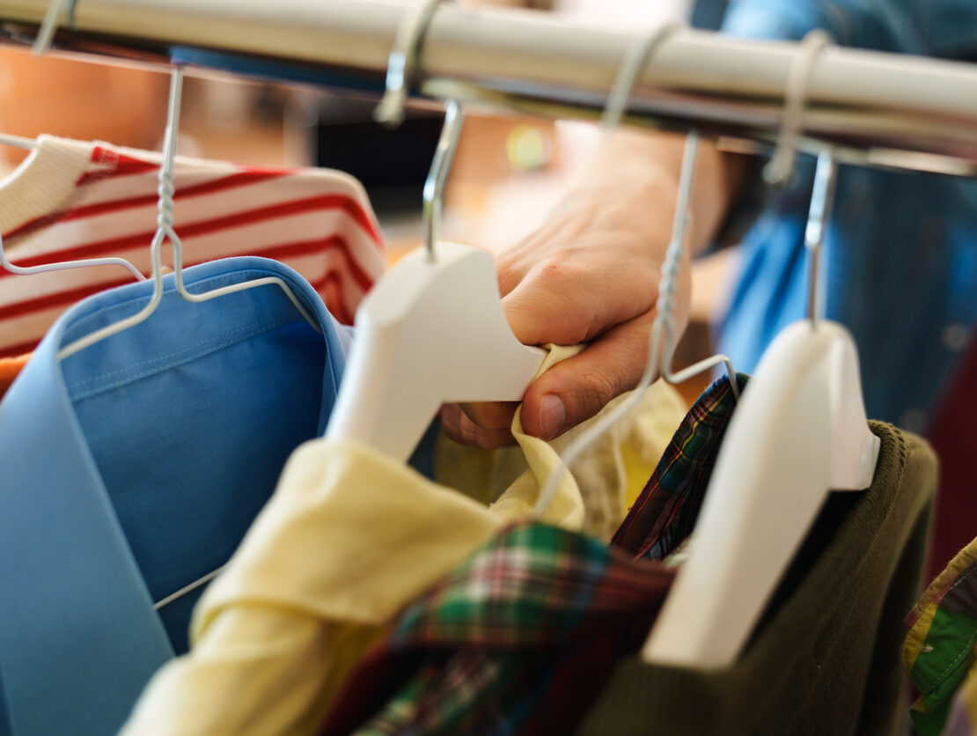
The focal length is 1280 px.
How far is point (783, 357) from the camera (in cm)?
36.9
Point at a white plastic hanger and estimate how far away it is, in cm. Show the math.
Position in the image: (769, 466)
Edges: (710, 666), (823, 40)
Apparent size = sqrt((823 - 710)^2 + (666 - 40)^2) = 636 px
Actual size: about 18.0 cm
Depth = focal length * actual size / apparent size = 1280 * 18.0 / 636 = 36.2 cm
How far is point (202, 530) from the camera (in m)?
0.490
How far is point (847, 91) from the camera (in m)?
0.358
